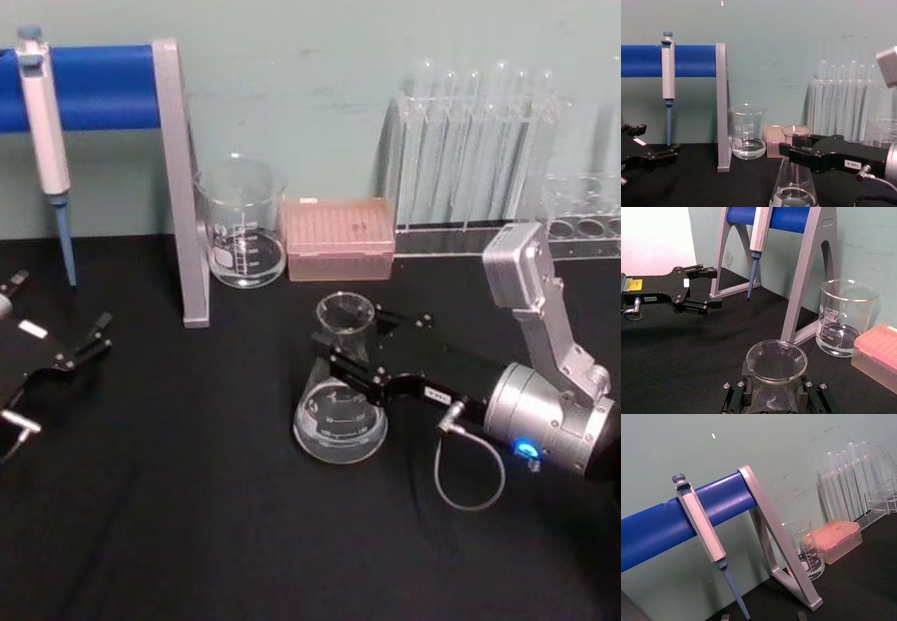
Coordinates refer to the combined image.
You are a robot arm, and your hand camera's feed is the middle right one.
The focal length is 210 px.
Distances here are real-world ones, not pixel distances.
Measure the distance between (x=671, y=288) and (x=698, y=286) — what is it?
33.3cm

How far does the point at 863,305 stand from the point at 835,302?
4.2 cm

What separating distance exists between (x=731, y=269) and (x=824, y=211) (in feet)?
1.730

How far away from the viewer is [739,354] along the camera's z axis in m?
0.382

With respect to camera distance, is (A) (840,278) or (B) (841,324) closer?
(B) (841,324)

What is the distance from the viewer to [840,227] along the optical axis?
15.51 inches

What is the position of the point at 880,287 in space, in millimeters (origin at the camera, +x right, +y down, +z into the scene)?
(220, -41, 370)

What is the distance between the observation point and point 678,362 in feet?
1.195

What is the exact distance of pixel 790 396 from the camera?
143 mm

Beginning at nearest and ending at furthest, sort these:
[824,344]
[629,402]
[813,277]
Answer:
1. [629,402]
2. [824,344]
3. [813,277]

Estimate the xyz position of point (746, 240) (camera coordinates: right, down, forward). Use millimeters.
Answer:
(-33, -197, 577)

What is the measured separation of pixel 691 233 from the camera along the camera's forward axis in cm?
100.9

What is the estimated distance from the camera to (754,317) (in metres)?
0.495

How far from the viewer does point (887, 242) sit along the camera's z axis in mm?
336

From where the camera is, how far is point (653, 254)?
962 mm

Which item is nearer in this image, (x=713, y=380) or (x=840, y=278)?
(x=713, y=380)

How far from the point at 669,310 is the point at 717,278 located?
0.479 feet

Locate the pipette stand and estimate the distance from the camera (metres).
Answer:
(796, 208), 0.343 metres
